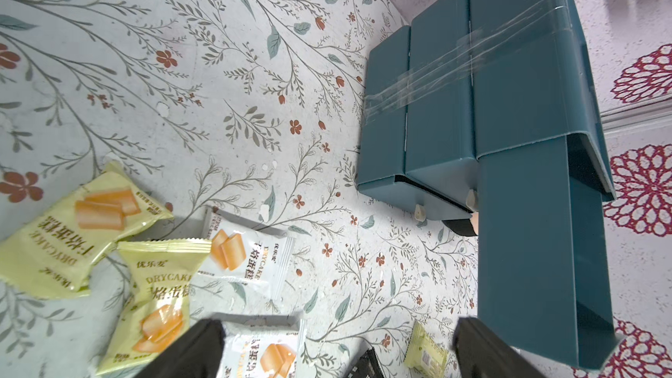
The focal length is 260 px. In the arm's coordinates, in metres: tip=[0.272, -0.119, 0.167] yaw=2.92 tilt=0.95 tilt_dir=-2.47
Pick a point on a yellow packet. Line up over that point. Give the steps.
Yellow packet: pixel (45, 260)
Spot straight below the gripper: (215, 284)
Error right in the picture ≈ -0.096 m
Error up in the picture ≈ 0.021 m
Picture right, in the arm's axes = (cos(yaw), sin(yaw)) = (cos(2.92), sin(2.92)) = (-0.976, 0.220)
Picture up, in the arm's axes = (-sin(yaw), cos(yaw)) = (-0.220, -0.976)
Move = error right × picture right + error up × picture up = -0.096 × (-0.976, 0.220) + 0.021 × (-0.220, -0.976) = (0.089, -0.042) m
Target = tip + move = (0.272, -0.119) + (0.089, -0.042) = (0.361, -0.161) m
Distance to move = √(0.089² + (-0.042)²) = 0.098 m
Already lined up (within 0.02 m)? 0.098 ≥ 0.02, so no
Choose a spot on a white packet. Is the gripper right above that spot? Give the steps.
White packet: pixel (248, 258)
Spot straight below the gripper: (215, 284)
Error right in the picture ≈ 0.019 m
Error up in the picture ≈ 0.020 m
Picture right, in the arm's axes = (cos(yaw), sin(yaw)) = (cos(2.92), sin(2.92)) = (-0.976, 0.220)
Picture up, in the arm's axes = (-sin(yaw), cos(yaw)) = (-0.220, -0.976)
Move = error right × picture right + error up × picture up = 0.019 × (-0.976, 0.220) + 0.020 × (-0.220, -0.976) = (-0.023, -0.015) m
Target = tip + move = (0.272, -0.119) + (-0.023, -0.015) = (0.249, -0.134) m
Distance to move = √((-0.023)² + (-0.015)²) = 0.027 m
Lined up (within 0.02 m)? 0.027 ≥ 0.02, so no
